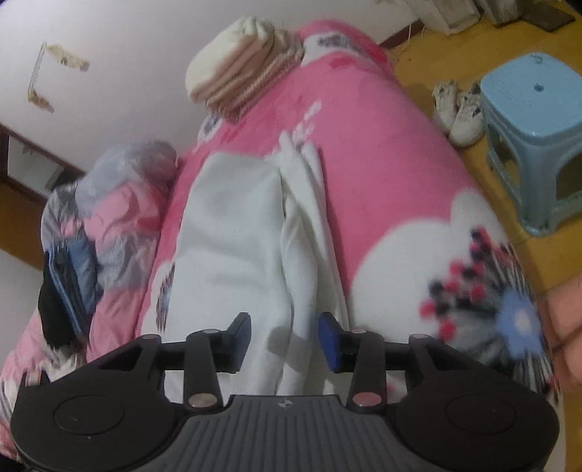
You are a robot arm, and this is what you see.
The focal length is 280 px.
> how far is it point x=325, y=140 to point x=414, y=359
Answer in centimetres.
approximately 26.1 cm
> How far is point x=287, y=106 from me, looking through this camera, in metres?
approximately 0.420 m
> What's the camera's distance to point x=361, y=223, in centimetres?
approximately 20.7 cm
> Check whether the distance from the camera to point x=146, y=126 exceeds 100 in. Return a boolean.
false
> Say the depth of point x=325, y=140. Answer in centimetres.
approximately 29.2 cm
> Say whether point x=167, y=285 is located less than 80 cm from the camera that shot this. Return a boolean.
true
